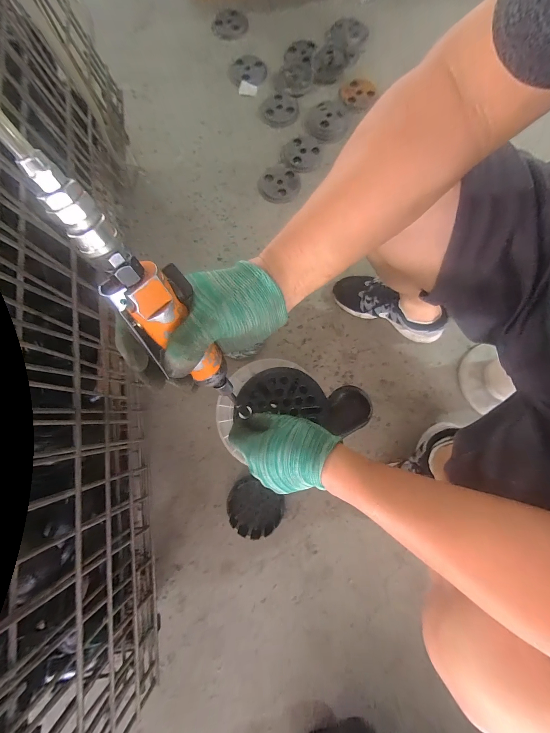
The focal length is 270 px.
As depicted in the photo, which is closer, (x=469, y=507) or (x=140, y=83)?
(x=469, y=507)

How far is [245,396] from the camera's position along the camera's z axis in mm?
402

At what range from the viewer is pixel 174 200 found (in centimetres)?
82.7

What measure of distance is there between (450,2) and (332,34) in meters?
0.421

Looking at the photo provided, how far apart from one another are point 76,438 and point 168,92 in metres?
1.098

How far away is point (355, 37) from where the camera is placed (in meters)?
0.859

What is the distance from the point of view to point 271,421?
34.4 centimetres

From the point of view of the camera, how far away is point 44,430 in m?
0.419

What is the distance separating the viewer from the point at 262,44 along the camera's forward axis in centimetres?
95.2

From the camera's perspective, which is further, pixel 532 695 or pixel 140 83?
pixel 140 83

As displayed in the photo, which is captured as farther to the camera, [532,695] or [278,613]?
[278,613]

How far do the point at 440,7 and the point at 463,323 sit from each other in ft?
3.963

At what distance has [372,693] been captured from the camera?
57.1cm

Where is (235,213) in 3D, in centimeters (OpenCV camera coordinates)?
(-11.7, -45.7, 81.4)

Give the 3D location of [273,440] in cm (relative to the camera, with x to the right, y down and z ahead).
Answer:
(-0.2, 8.3, 30.8)

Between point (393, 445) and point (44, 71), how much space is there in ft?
3.233

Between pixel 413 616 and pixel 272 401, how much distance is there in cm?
63.0

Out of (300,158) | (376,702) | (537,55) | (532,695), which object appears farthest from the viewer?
(300,158)

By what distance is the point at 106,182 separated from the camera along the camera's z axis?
0.594 meters

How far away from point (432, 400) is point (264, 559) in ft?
1.849

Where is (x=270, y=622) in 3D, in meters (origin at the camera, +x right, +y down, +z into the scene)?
(-0.010, 0.572, 0.610)

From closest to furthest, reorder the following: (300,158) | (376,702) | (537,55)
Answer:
(537,55) → (376,702) → (300,158)

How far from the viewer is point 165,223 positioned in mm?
805
